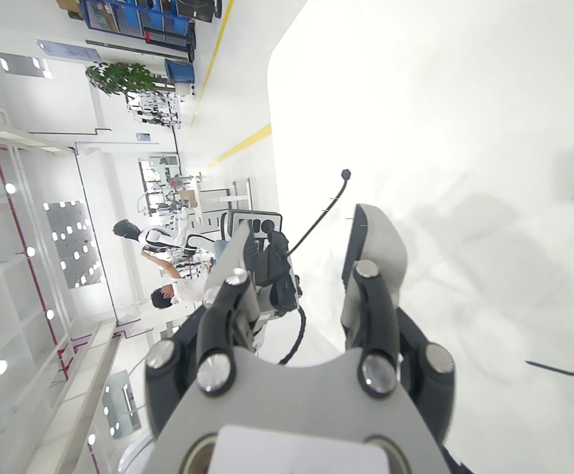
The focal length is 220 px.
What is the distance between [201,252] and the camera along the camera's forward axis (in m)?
3.284

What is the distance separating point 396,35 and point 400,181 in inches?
6.00

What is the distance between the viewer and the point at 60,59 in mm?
3909

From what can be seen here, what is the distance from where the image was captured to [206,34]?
3241mm

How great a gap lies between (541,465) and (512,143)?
0.852 feet

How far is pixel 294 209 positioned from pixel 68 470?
5950 millimetres

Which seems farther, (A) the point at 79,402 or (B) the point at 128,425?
(B) the point at 128,425

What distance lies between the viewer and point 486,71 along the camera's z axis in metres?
0.150

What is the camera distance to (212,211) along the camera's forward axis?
140.83 inches

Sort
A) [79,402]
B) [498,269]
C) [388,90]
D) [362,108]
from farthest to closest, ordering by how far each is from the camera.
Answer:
[79,402] → [362,108] → [388,90] → [498,269]

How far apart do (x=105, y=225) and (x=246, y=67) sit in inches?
213.19

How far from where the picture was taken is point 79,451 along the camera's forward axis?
13.465 feet

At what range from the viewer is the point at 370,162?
0.267m

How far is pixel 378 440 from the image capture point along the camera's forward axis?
0.161ft

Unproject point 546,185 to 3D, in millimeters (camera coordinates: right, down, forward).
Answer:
(182, -36, 137)

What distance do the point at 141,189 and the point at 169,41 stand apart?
11.057 feet

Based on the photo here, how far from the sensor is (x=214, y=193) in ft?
11.588

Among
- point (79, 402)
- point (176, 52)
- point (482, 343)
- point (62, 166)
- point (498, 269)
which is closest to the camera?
point (498, 269)

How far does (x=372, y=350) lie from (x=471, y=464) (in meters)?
0.308

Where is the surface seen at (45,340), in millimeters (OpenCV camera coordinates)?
(-4821, 2032, 4866)

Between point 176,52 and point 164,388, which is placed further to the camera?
point 176,52

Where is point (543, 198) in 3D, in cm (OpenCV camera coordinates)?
(18.2, -2.7, 14.1)
